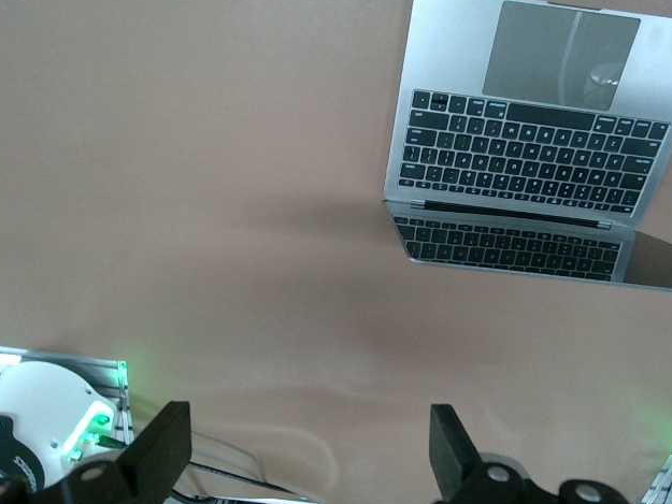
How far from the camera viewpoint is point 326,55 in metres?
0.417

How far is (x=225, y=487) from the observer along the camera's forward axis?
664 mm

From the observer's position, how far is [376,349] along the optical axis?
0.555 m

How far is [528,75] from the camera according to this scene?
41.7 centimetres

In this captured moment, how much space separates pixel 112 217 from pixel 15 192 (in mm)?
111

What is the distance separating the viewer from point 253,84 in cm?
42.8

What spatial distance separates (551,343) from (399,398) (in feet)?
0.713

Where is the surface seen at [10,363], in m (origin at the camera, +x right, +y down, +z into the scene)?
(-0.453, 0.156, 0.575)

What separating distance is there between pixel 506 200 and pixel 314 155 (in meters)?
0.222

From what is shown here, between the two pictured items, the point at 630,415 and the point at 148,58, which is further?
the point at 630,415

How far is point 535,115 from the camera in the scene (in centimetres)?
43.2

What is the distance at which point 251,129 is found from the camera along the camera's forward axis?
1.465 feet

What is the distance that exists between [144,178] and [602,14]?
0.498m

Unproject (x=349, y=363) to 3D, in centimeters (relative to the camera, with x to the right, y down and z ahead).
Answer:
(1.9, 15.2, 56.4)

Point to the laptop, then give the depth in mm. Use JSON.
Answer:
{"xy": [527, 154], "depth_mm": 447}

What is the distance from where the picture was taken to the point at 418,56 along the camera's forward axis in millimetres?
412

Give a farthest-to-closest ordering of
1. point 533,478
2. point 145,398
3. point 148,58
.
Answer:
point 533,478 → point 145,398 → point 148,58

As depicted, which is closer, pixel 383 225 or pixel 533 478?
pixel 383 225
